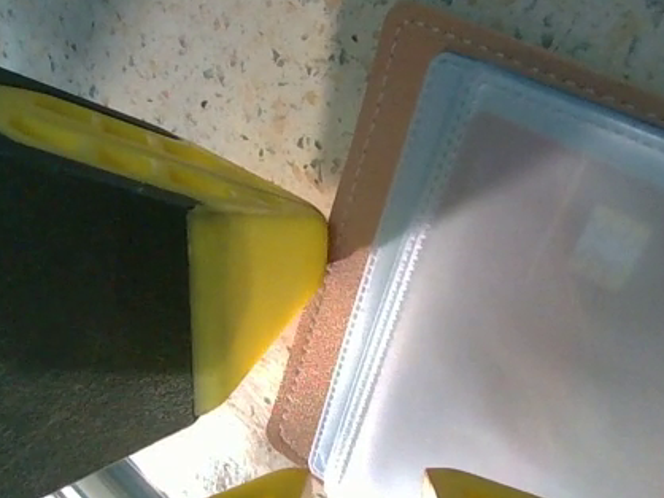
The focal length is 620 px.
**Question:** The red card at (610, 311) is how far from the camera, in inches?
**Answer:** The depth is 3.4 in.

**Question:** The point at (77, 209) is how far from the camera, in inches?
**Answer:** The depth is 3.2 in.

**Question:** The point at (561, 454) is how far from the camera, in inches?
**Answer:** The depth is 3.8 in.

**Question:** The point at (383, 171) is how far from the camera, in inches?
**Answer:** The depth is 4.6 in.

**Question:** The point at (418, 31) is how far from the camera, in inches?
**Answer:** The depth is 4.3 in.

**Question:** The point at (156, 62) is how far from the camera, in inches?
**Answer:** The depth is 6.1 in.

